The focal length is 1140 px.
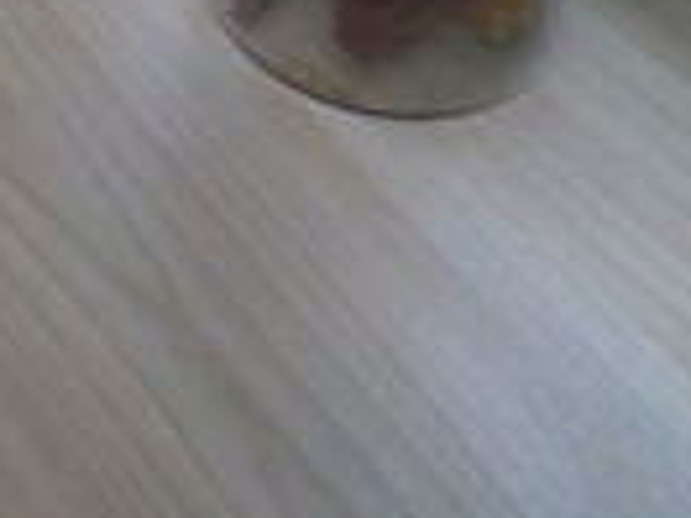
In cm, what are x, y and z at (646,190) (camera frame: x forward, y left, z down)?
(18.4, -4.5, -1.1)

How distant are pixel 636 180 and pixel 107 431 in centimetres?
9.0

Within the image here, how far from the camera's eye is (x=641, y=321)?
0.569ft

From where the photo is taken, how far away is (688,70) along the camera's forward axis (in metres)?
0.196

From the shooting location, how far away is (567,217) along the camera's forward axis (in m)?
0.179

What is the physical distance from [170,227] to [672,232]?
2.99 inches

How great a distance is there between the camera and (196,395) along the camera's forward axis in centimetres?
15.5

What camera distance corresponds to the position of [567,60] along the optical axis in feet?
0.634

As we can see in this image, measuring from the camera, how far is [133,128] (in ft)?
0.563

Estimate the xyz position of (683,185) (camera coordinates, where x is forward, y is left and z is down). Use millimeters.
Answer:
(186, -51, -12)

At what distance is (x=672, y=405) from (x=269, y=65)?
77mm

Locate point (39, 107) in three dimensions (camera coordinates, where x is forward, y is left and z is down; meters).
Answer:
(0.170, 0.047, -0.024)

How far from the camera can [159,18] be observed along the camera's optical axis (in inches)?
7.16

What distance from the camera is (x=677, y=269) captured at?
0.586 ft

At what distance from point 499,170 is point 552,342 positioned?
0.094ft

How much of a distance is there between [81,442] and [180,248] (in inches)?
1.26

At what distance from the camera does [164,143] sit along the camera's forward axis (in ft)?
0.562

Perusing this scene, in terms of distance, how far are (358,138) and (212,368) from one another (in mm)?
45
